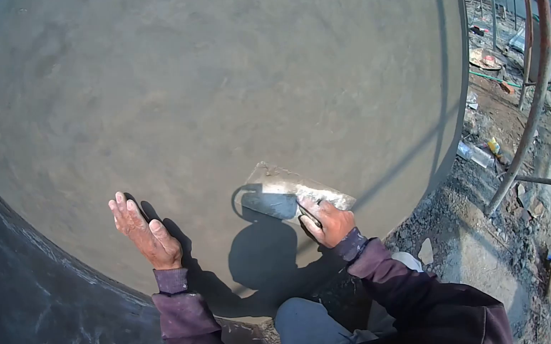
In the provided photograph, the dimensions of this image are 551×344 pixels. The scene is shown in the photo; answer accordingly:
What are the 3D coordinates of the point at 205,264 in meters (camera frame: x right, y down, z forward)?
(-0.150, 0.196, 0.420)

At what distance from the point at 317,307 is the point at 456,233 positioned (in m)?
0.66

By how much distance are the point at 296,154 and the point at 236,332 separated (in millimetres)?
667

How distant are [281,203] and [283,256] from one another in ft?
0.65

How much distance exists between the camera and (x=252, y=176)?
343 millimetres

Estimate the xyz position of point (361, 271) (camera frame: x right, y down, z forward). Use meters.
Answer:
(0.157, 0.182, 0.349)

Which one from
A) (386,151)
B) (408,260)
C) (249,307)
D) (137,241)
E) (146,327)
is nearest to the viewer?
(137,241)

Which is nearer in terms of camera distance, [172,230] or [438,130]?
[172,230]

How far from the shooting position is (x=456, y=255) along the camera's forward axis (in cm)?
61.1

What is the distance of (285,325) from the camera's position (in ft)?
1.75

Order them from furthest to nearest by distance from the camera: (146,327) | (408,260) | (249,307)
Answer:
(249,307), (408,260), (146,327)

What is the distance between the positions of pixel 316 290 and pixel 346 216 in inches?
21.39

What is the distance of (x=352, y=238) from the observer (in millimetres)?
379

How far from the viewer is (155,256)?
0.28 meters

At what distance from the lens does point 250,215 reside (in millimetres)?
396

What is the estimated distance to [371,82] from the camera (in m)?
0.34

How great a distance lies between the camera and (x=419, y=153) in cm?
57.1

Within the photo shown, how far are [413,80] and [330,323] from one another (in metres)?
0.65

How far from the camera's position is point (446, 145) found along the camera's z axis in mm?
666

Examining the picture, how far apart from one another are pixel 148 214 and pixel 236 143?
178 mm

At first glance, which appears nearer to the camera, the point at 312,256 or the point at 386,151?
the point at 386,151

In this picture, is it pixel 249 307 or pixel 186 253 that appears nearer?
pixel 186 253

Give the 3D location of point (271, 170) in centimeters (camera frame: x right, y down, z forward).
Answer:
(-0.7, -0.3, 34.9)
